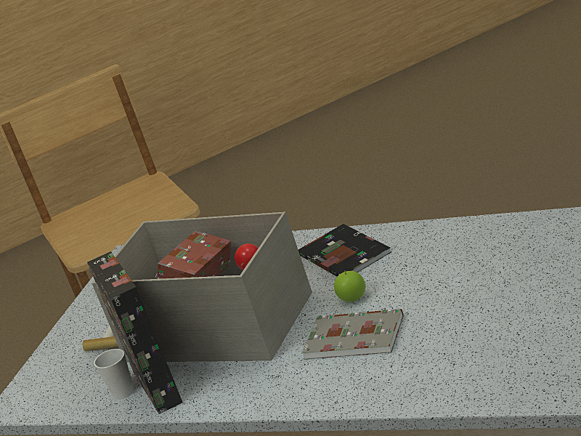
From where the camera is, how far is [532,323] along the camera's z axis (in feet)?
8.788

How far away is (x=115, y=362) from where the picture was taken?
113.90 inches

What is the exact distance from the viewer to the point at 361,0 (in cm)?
551.6

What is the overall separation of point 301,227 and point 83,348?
171.7 cm

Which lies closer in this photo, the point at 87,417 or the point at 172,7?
the point at 87,417

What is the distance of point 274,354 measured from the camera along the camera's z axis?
285.3 cm

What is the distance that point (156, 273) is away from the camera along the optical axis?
10.293 feet

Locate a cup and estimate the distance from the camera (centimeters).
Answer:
(115, 373), 283.5 centimeters

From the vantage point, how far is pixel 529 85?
17.028 feet

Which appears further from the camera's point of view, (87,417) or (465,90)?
(465,90)

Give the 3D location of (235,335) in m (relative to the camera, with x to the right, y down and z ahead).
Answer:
(-0.119, 0.254, 2.836)

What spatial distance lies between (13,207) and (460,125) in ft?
5.882

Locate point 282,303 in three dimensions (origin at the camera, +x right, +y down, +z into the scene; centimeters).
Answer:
(-1.9, 18.9, 289.9)

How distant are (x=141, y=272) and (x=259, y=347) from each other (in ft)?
1.335

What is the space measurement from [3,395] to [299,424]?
0.797 meters

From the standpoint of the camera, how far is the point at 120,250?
3.010 m

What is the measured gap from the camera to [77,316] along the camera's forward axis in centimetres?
326.5

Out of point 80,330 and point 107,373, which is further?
point 80,330
